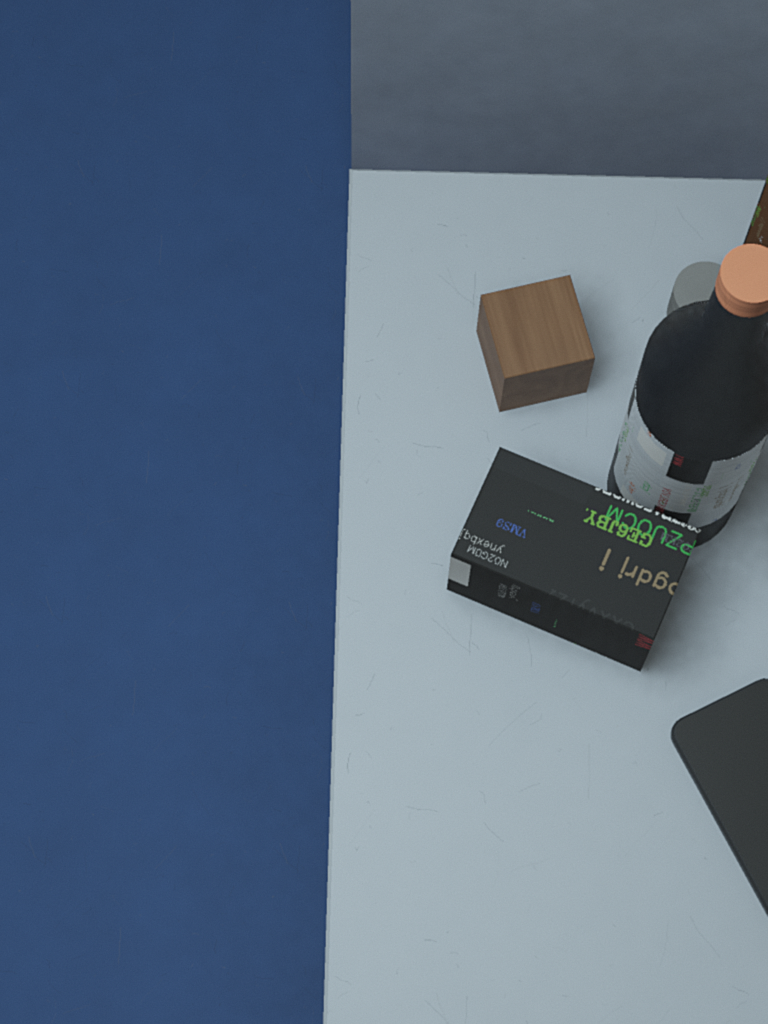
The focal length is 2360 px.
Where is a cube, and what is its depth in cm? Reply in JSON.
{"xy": [534, 343], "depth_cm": 135.8}
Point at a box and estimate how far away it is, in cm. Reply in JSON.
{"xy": [570, 558], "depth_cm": 130.1}
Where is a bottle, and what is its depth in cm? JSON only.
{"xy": [700, 402], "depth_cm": 118.4}
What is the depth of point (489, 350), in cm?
138.3
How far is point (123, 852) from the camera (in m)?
2.095
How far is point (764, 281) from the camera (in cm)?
110.2
